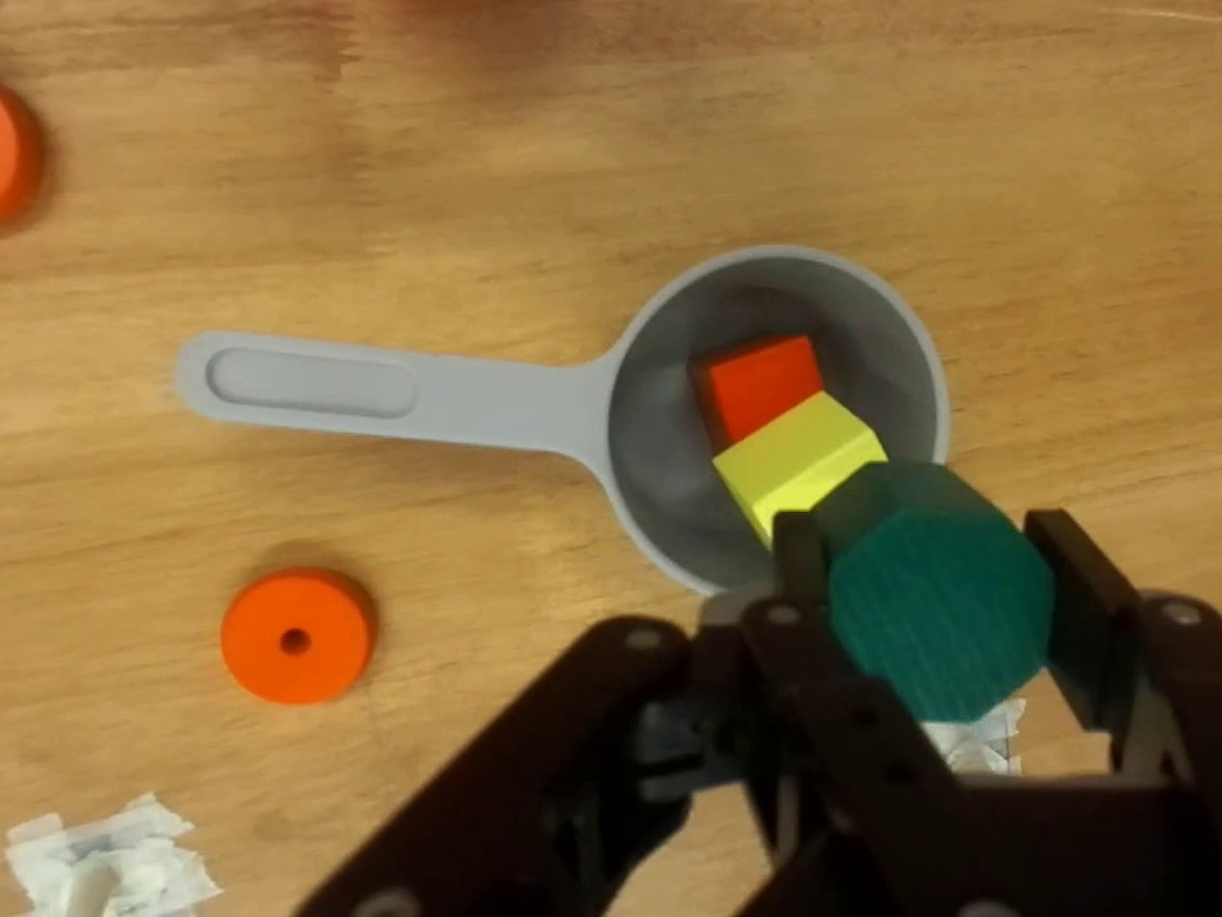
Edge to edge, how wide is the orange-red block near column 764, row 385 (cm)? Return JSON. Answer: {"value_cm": 2.0}
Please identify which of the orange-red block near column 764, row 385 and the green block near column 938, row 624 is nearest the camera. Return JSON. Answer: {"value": "green block"}
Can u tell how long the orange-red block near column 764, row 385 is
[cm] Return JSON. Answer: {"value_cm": 3.1}
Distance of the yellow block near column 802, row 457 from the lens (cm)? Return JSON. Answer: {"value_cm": 21.7}
